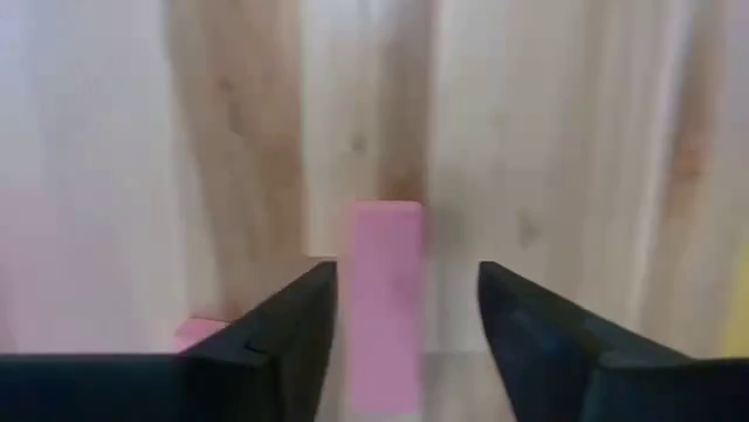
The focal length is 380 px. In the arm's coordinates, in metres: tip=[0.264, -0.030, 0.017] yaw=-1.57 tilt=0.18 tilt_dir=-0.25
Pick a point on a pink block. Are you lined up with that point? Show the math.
Pink block: at (386, 259)
Where the gripper would land: (403, 257)
Gap right in the image: about -0.006 m
Gap up in the image: about -0.001 m
Image right, in the arm's axes = (cos(yaw), sin(yaw)) = (cos(-1.57), sin(-1.57)) = (0.001, -1.000)
Image up, in the arm's axes = (-sin(yaw), cos(yaw)) = (1.000, 0.001)
Move = gap right * image right + gap up * image up = -0.006 * (0.001, -1.000) + (-0.001) * (1.000, 0.001) = (-0.001, 0.006) m
Goal = tip + move = (0.264, -0.030) + (-0.001, 0.006) = (0.263, -0.024) m
Distance to move = sqrt((-0.001)^2 + 0.006^2) = 0.006 m
Lined up (within 0.02 m)? 0.006 < 0.02, so yes
